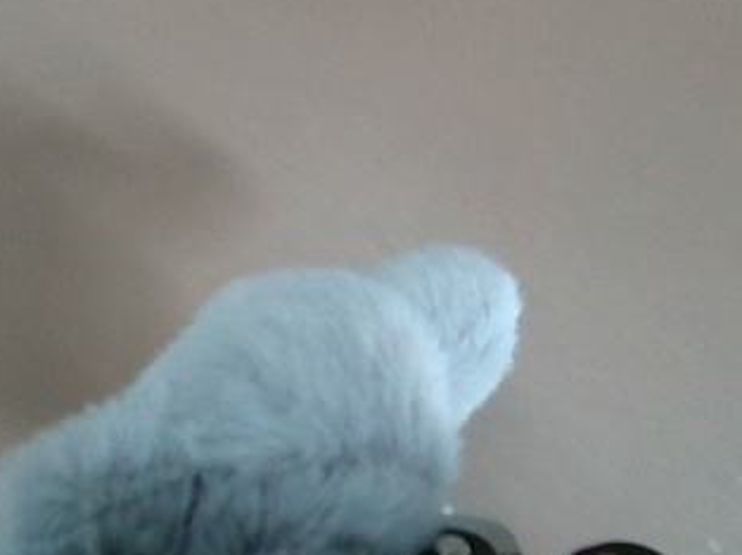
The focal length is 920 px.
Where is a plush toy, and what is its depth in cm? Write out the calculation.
Pixel: (245, 499)
Edges: (104, 403), (426, 544)
Size in the image = sqrt((426 - 104)**2 + (544 - 403)**2) = 352 px
Physical size ~ 4.5 cm
Depth = focal length * physical size / size in the image = 920 * 4.5 / 352 = 11.8 cm
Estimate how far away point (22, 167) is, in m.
0.246
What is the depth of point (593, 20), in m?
0.297
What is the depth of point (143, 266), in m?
0.258
